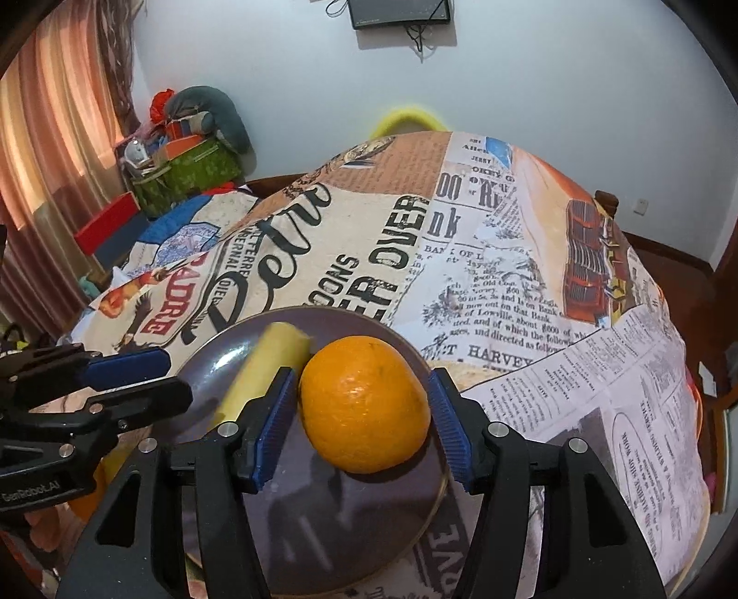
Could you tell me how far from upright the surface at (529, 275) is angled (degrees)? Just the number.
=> 90
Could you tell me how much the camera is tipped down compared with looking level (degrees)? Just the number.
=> 42
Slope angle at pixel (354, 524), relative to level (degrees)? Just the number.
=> 10
